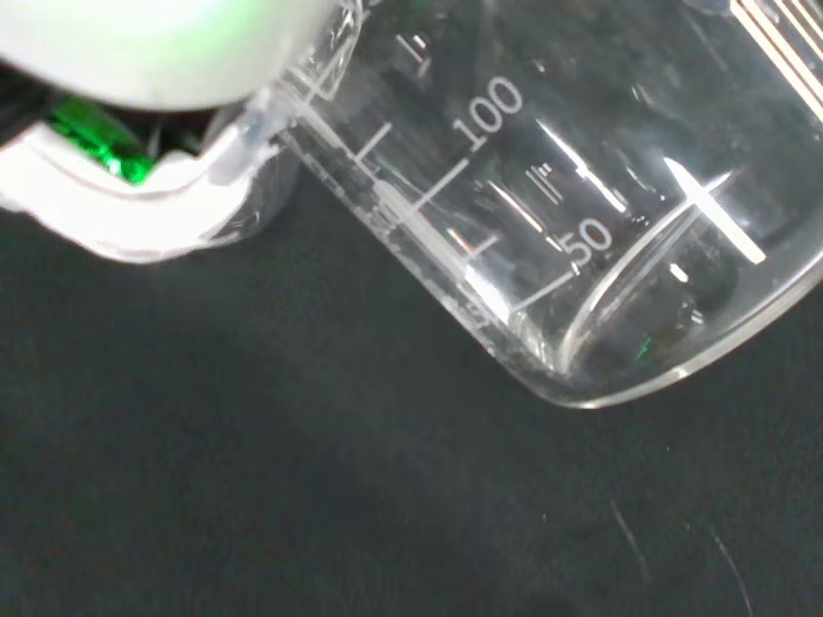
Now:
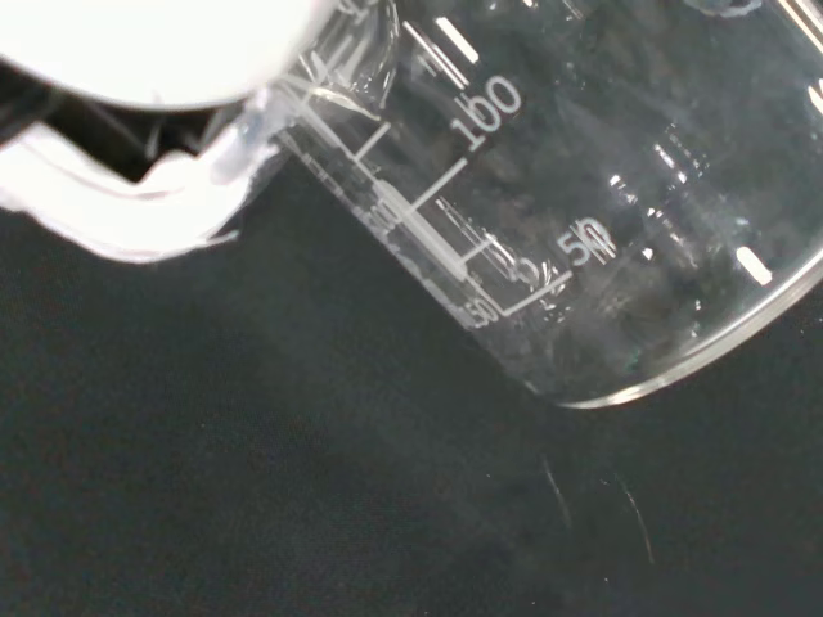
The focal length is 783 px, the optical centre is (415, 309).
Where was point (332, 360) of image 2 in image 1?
[359, 383]
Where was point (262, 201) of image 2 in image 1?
[281, 218]
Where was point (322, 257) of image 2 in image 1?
[345, 274]
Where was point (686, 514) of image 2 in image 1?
[796, 561]
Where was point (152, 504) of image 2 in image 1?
[159, 542]
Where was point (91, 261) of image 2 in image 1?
[99, 283]
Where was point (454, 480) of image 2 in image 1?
[507, 518]
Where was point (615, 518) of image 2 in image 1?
[708, 566]
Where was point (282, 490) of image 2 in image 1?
[305, 528]
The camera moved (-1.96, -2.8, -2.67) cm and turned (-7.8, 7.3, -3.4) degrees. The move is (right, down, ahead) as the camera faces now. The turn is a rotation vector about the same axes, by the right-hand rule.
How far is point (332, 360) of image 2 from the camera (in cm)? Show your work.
Same point in image 1: (359, 383)
Lens distortion: small
Corrected for the turn = (359, 383) rotated by (7.8, -7.3, 3.4) degrees = (256, 270)
Shift in y = 270 - 360 = -90 px
Pixels from centre = 270 - 309 = -39 px
Depth = (focal length * move down - pixels from centre * move ahead) / shift = (783 * (-2.8) - (-39) * (-2.67)) / (-90) = (-2192.4 - 104.13) / (-90) = -2296.53 / (-90) = 25.5 cm
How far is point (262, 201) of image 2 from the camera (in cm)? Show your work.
Same point in image 1: (281, 218)
Lens distortion: small
Corrected for the turn = (281, 218) rotated by (7.8, -7.3, 3.4) degrees = (180, 91)
Shift in y = 91 - 201 = -110 px
Pixels from centre = 91 - 309 = -218 px
Depth = (focal length * move down - pixels from centre * move ahead) / shift = (783 * (-2.8) - (-218) * (-2.67)) / (-110) = (-2192.4 - 582.06) / (-110) = -2774.46 / (-110) = 25.2 cm
